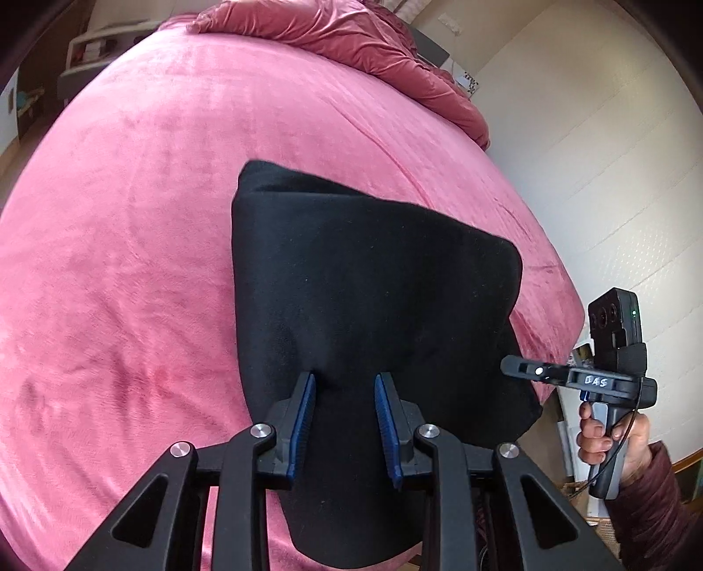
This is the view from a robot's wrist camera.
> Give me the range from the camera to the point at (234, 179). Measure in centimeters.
The point at (234, 179) sits about 20.8 cm away.
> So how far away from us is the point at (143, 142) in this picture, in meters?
Looks like 0.175 m.
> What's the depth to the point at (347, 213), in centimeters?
About 16.6 cm from the camera.
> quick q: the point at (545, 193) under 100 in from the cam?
yep
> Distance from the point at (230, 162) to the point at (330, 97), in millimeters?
It's about 347 mm.
